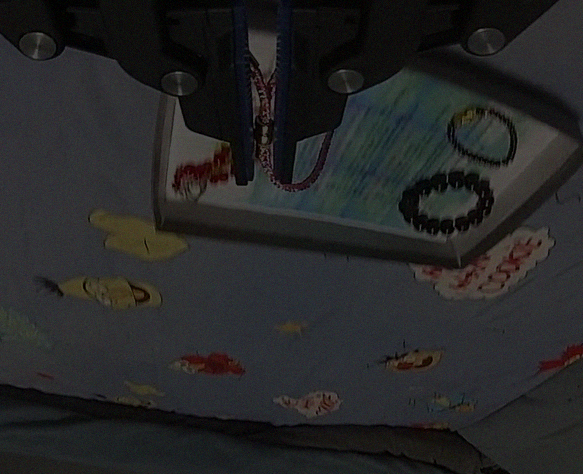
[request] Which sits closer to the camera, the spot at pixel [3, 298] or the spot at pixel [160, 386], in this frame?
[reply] the spot at pixel [3, 298]
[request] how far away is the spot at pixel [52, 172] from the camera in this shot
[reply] 334mm
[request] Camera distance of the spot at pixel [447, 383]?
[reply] 822mm
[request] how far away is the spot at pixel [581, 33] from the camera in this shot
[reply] 230mm
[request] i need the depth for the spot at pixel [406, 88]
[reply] 285mm
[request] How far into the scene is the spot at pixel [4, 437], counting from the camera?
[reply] 888mm
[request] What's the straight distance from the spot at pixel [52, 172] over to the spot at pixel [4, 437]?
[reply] 947mm
